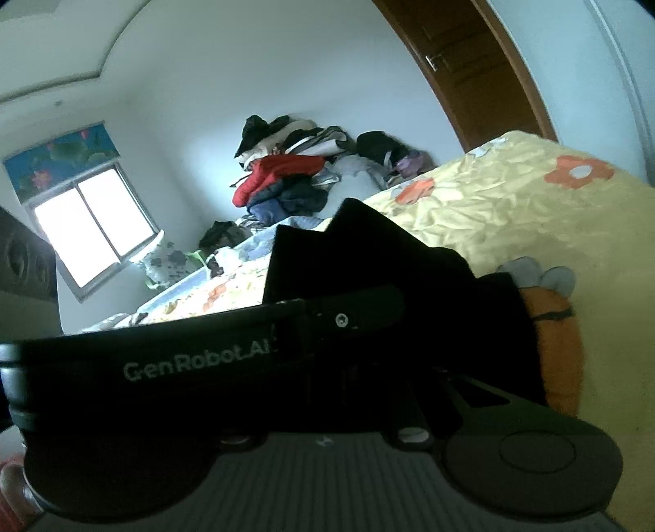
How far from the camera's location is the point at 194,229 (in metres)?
3.040

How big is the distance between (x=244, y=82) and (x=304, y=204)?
4.616 ft

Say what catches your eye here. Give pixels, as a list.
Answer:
- pants [368,249]
- window [89,228]

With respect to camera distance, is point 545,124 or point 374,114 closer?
point 545,124

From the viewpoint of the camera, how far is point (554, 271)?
18.7cm

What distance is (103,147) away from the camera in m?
2.303

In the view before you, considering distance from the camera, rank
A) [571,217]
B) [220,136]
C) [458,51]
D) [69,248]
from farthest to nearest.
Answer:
[220,136] > [69,248] > [458,51] > [571,217]

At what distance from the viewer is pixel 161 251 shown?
2.372m

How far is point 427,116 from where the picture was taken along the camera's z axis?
6.722 feet

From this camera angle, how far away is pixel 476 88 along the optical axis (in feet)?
5.796

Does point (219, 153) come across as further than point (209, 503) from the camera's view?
Yes

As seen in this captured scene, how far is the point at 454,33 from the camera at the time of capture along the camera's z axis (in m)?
1.578

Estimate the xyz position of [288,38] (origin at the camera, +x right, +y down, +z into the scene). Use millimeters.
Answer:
(-301, -1942, 1952)

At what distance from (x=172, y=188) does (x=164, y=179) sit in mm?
140

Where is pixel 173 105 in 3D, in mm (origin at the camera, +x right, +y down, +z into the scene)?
(-1546, -1721, 2497)

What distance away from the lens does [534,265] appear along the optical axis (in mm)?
207

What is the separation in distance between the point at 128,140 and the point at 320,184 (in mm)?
2333

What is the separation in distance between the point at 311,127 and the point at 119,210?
1.953m
